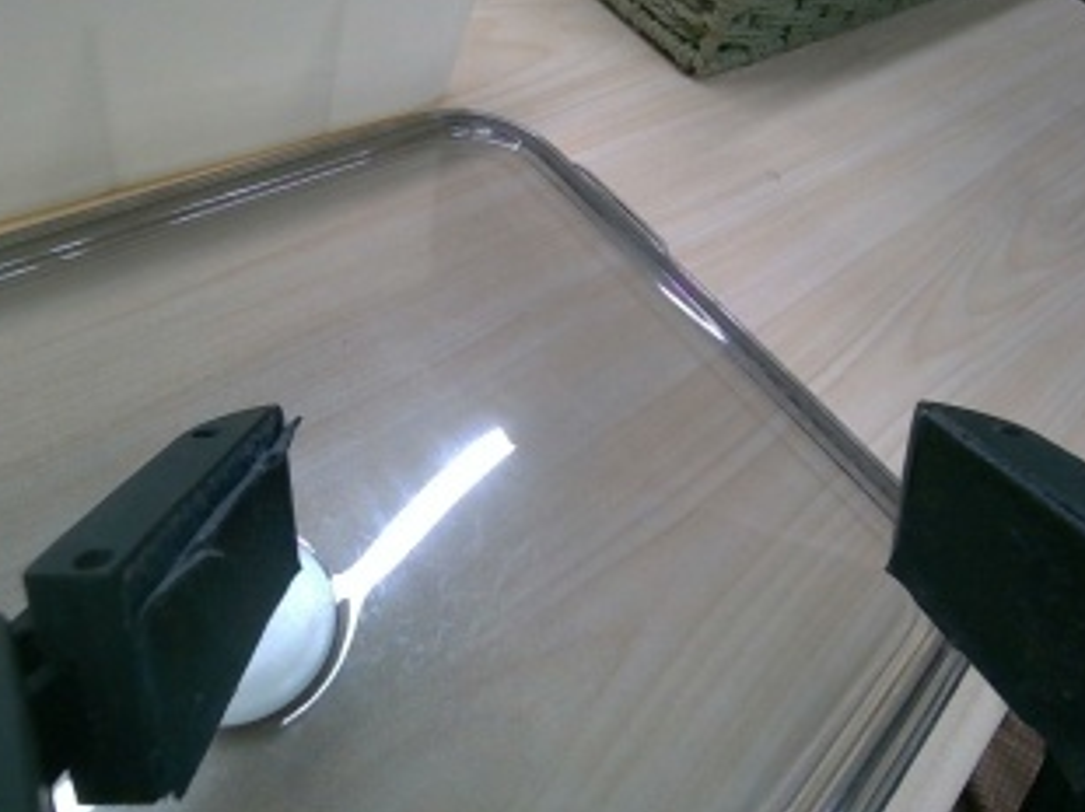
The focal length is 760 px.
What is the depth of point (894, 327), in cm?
24.2
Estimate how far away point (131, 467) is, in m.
0.148
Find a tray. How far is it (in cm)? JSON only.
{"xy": [761, 358], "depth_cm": 21.2}
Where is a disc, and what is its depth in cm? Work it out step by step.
Location: (285, 649)
Edges: (261, 720), (325, 572)
Span in pixels = √((325 − 261)² + (720 − 572)²) = 161 px
True span ≈ 2.7 cm
Depth = focal length × true span ÷ span in pixels = 760 × 2.7 ÷ 161 = 12.7 cm
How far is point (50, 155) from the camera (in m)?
0.160
